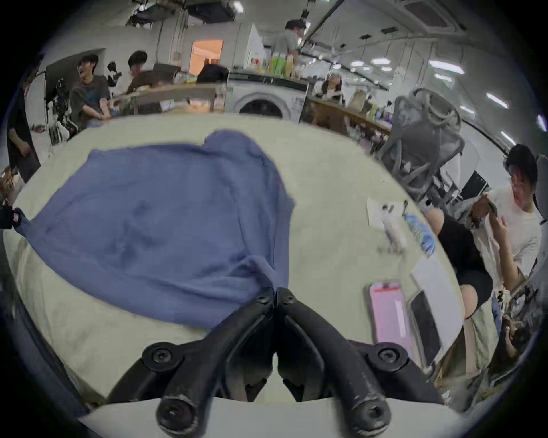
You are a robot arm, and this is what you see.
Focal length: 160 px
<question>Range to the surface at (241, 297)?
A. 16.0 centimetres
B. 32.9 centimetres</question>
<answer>A</answer>
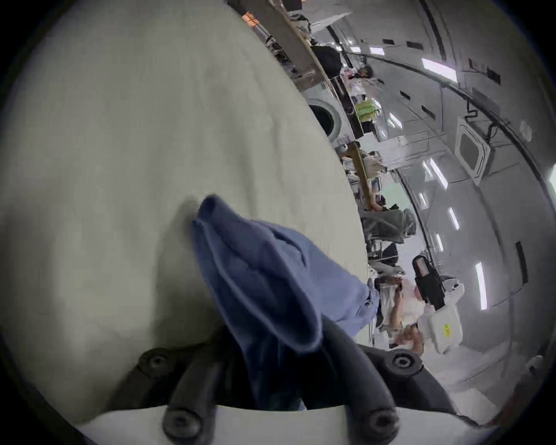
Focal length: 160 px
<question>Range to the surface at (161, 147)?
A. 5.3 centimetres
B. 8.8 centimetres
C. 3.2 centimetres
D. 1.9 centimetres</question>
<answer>B</answer>
